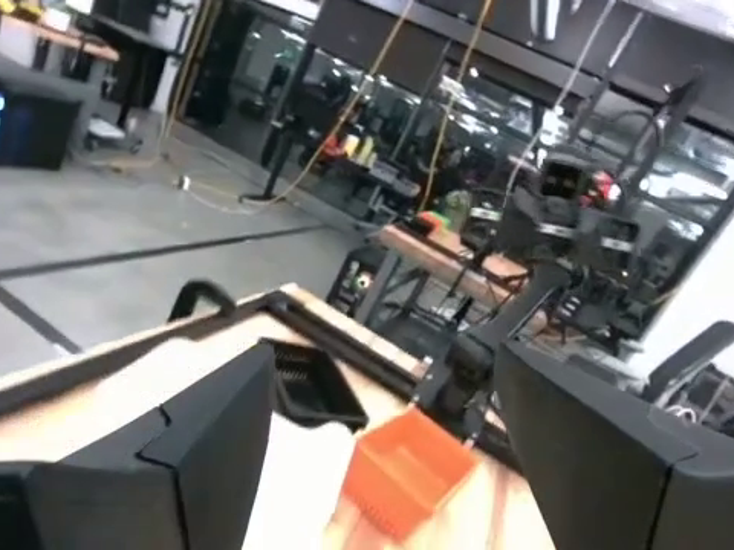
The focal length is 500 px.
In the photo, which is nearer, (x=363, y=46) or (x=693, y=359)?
(x=693, y=359)

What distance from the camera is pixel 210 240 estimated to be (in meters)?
3.571

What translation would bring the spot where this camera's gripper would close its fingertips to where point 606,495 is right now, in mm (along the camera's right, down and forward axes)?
(30, 11, -39)

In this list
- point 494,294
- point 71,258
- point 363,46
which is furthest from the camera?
point 363,46

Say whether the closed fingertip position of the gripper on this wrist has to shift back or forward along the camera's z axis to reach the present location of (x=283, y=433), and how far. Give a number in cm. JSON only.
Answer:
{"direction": "forward", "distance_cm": 33.3}

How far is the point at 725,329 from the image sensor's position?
259.6cm

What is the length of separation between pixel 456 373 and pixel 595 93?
4.213 meters

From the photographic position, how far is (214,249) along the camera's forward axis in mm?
3453

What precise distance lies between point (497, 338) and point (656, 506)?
2.442ft

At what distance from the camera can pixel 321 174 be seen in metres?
5.163

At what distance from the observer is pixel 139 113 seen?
4.608 meters

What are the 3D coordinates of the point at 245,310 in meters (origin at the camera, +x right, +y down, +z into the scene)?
(-0.209, 0.062, 0.838)

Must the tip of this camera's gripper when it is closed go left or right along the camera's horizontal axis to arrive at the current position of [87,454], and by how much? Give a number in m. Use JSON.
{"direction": "left", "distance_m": 0.039}

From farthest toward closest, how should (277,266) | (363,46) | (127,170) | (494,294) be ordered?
(363,46) → (127,170) → (277,266) → (494,294)

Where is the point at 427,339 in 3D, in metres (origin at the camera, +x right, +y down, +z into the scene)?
(0.376, 0.413, 3.169)

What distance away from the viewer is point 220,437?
71mm

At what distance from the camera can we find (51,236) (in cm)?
257.1

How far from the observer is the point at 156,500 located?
52mm

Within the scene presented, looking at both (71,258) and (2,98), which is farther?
(2,98)

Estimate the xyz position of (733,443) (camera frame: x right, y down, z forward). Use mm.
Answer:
(47, 22, 65)

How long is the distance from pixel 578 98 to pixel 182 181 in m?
3.554

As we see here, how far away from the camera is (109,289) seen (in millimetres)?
2374

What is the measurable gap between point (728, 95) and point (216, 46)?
454.2 cm

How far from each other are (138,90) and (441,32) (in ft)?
9.043

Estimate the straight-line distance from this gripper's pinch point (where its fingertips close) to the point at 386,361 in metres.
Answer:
0.820

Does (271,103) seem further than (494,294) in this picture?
Yes

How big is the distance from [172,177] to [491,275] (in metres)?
3.334
